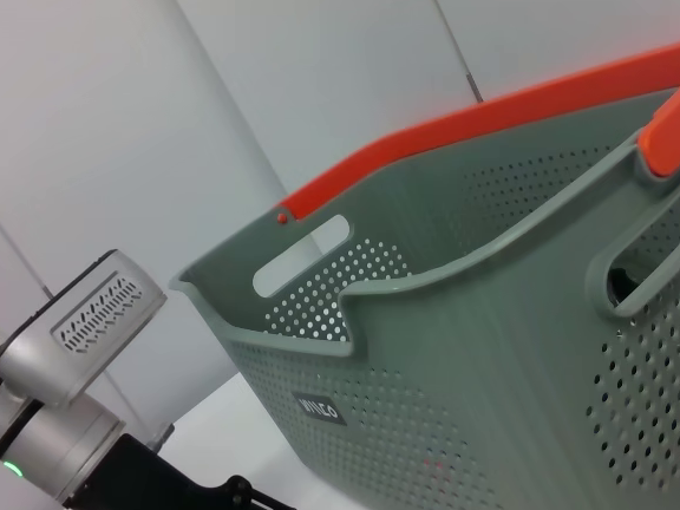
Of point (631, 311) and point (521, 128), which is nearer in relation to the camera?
point (631, 311)

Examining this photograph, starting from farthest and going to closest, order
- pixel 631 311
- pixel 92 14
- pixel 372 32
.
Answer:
pixel 92 14 → pixel 372 32 → pixel 631 311

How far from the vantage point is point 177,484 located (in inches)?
16.54

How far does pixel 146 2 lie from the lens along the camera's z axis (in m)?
0.811

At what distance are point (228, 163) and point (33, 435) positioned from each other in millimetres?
525

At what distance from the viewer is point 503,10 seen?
1.579 feet

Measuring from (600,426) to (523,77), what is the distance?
27.0cm

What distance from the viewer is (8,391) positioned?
15.00 inches

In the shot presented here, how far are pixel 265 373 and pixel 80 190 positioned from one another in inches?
17.09

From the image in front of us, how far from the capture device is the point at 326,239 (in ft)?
2.900

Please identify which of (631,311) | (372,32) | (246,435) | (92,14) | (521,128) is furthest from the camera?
(92,14)

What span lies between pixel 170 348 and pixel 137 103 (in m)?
0.289

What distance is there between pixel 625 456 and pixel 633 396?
0.028 metres

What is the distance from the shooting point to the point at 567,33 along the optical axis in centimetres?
45.3

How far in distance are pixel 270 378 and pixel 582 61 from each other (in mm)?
286

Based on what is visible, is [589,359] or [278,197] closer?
[589,359]

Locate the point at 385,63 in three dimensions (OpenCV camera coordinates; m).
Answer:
(0.038, -0.161, 0.603)

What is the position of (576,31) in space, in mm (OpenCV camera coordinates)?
(147, -139, 447)

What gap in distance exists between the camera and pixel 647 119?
422 millimetres

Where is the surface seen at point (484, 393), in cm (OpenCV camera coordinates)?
(6.2, 5.9, 30.4)

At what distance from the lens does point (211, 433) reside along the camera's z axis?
2.406 ft

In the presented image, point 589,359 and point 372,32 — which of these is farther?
point 372,32

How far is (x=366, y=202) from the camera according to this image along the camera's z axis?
0.618m
